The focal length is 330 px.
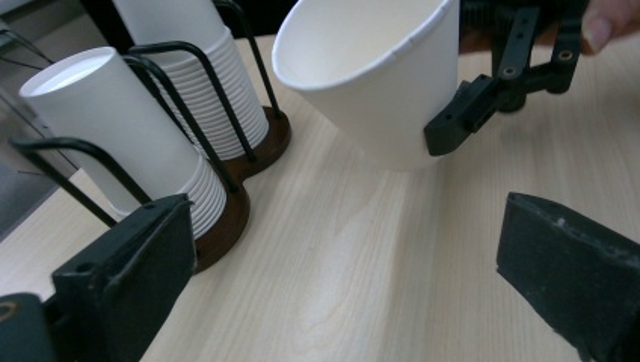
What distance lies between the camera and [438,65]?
0.13m

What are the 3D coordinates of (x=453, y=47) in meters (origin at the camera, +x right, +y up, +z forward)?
(0.056, 0.055, 0.135)

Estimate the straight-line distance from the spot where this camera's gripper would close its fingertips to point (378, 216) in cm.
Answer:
13.7

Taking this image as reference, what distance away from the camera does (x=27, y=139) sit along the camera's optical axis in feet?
0.54

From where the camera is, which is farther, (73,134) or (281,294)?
(281,294)

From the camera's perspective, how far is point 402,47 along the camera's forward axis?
4.54 inches

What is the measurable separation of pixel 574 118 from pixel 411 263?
19.4 cm

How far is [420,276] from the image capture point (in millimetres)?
205

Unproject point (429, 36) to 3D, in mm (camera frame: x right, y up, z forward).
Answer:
(41, 53, 119)

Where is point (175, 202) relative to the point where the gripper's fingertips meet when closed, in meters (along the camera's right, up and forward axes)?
(-0.045, 0.001, -0.033)

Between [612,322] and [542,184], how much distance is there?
0.673ft

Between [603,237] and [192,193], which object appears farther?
[192,193]

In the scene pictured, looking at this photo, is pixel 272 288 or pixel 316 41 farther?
pixel 272 288

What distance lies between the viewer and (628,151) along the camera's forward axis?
236mm

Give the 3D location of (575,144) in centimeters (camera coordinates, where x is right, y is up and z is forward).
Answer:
(19.9, 2.8, 25.0)

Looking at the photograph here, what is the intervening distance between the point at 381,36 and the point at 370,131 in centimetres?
5.8

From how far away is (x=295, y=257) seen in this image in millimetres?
235

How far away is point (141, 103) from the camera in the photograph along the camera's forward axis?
7.83 inches

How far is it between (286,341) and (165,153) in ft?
0.46

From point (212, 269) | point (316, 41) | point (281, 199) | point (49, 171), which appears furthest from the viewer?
point (281, 199)

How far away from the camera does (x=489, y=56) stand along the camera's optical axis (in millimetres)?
356

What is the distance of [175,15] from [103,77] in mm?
81

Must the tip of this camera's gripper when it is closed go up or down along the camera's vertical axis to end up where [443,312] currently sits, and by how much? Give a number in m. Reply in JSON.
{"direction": "down", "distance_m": 0.070}

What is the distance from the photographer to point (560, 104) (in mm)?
284

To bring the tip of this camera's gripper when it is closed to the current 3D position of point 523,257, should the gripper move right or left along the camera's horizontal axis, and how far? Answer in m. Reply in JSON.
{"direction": "right", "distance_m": 0.039}

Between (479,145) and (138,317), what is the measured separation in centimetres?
27.4

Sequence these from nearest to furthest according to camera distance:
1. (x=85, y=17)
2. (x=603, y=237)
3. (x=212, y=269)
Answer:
1. (x=603, y=237)
2. (x=212, y=269)
3. (x=85, y=17)
